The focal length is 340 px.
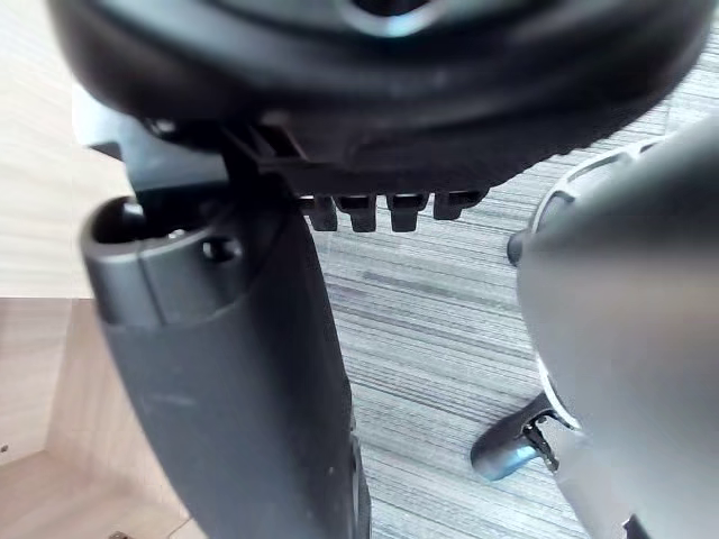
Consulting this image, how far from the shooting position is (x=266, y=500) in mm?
63

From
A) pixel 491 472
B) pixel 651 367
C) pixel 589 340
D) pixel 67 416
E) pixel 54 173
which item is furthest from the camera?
pixel 67 416

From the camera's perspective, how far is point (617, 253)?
107 millimetres

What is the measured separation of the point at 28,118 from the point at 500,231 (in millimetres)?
570

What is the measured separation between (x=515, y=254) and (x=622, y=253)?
455mm

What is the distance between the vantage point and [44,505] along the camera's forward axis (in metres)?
0.502

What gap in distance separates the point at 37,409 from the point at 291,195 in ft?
2.647

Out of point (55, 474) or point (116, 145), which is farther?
point (55, 474)

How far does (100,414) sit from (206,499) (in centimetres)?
72.9

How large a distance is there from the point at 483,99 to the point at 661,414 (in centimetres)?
9.8

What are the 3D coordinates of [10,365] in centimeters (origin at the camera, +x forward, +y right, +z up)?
(53.2, -57.6, -14.7)

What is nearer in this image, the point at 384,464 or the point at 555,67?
the point at 555,67

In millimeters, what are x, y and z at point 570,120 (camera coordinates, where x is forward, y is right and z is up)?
(49, 30, 22)

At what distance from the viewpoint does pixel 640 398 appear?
9.4 centimetres

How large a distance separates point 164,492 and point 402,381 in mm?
455

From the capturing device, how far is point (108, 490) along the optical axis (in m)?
0.577

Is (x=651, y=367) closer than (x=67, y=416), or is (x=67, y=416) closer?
(x=651, y=367)

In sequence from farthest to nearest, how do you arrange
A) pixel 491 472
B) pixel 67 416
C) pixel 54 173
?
pixel 67 416, pixel 491 472, pixel 54 173

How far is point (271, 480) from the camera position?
0.201 ft

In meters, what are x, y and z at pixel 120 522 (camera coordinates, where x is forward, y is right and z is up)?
(0.533, -0.396, -0.399)

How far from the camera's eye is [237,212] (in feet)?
0.166

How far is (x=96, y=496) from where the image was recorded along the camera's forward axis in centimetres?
55.6

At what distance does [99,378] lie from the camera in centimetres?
60.5
